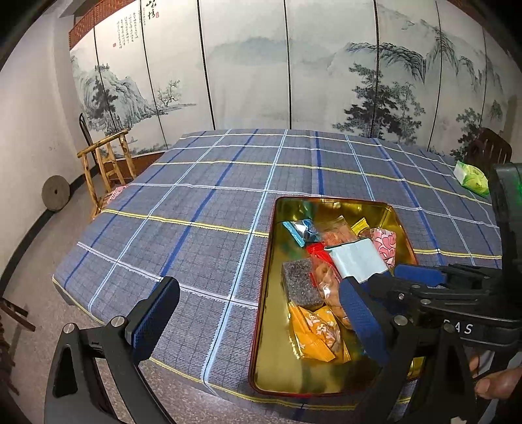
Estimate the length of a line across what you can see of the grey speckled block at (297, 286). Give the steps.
True span: about 3.1 cm
Edge pixels: (284, 291), (312, 282)
Span in pixels = sqrt((312 - 284)^2 + (291 - 282)^2) = 29 px
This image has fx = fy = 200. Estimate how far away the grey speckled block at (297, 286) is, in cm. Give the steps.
Depth = focal length * true span / span in pixels = 200 * 3.1 / 29 = 21.4 cm
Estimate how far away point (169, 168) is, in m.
0.495
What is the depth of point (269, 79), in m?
0.932
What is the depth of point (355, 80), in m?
0.808
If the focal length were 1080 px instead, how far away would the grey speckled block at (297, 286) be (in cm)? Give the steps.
Depth = focal length * true span / span in pixels = 1080 * 3.1 / 29 = 115.4 cm
